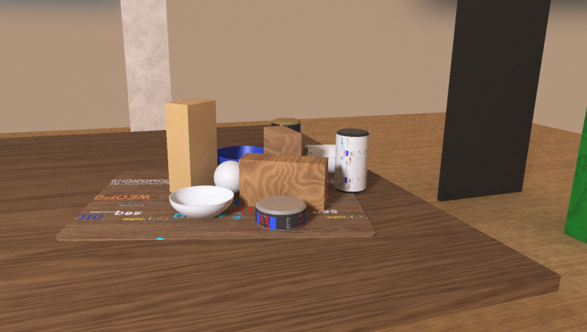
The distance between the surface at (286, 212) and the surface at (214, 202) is 17 cm.
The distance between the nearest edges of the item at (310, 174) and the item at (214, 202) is 2 cm.
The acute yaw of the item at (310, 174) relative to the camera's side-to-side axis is 10 deg.
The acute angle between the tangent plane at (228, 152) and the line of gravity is 14 deg.
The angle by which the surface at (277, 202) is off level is 0 deg.
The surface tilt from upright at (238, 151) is 14 deg.
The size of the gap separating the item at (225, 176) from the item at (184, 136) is 2 cm.
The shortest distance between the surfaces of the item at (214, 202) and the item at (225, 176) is 3 cm.
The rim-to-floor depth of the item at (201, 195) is 3 cm.
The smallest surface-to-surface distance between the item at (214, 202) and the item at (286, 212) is 5 cm.
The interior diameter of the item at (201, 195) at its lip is 11 cm.
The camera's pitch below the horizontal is 16 deg.
